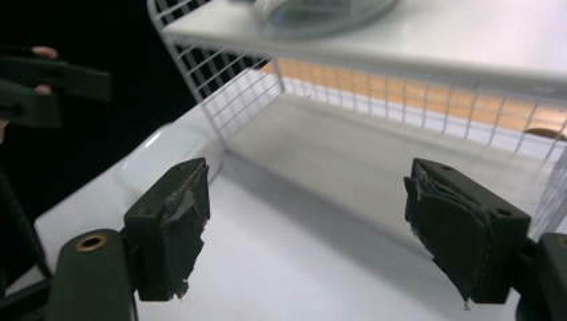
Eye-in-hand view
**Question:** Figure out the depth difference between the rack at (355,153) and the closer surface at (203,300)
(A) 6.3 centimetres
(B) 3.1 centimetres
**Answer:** A

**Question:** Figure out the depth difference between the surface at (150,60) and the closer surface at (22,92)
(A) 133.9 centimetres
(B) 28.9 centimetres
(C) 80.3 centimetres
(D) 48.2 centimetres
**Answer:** C

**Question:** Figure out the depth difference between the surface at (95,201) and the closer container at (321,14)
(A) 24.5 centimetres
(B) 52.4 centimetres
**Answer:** A

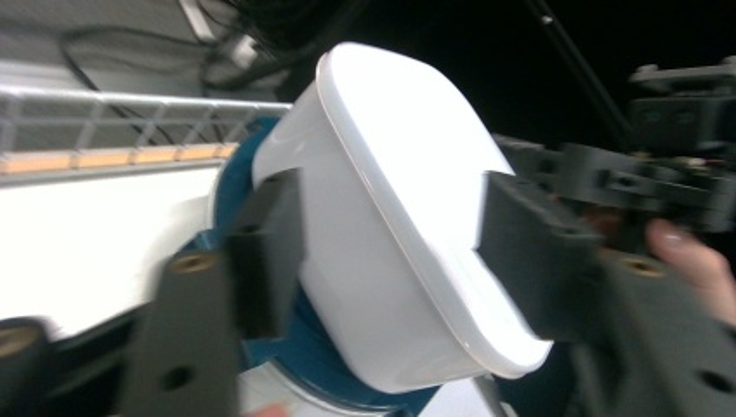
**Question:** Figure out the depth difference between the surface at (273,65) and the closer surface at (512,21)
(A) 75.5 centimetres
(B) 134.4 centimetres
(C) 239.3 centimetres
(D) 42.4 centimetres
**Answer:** D

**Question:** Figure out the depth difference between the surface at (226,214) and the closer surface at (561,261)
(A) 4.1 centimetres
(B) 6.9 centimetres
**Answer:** B

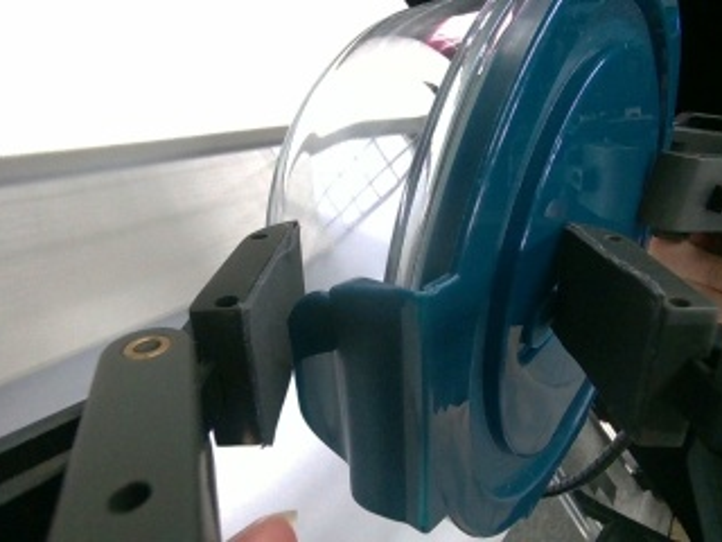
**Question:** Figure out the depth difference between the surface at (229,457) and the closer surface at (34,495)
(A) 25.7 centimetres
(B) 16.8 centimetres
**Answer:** A

